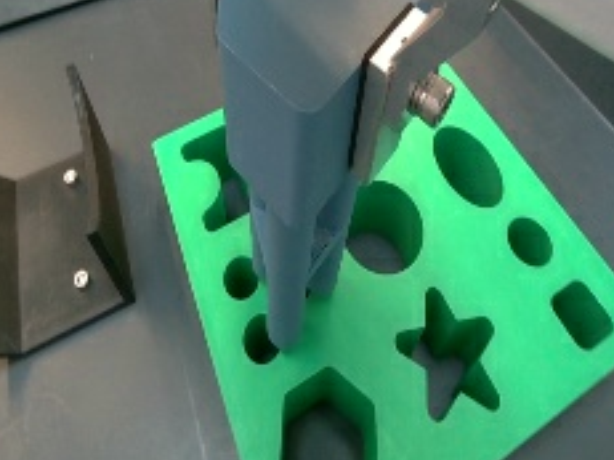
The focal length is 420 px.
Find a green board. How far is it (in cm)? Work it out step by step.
Location: (495, 277)
Edge pixels: (207, 344), (584, 239)
Size in pixels = √((584 − 207)² + (344 − 239)²) = 391 px
Actual size ≈ 23.8 cm
Distance = focal length × actual size / size in pixels = 420 × 23.8 / 391 = 25.6 cm
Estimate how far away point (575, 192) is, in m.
0.334
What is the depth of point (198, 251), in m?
0.264
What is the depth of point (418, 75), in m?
0.118
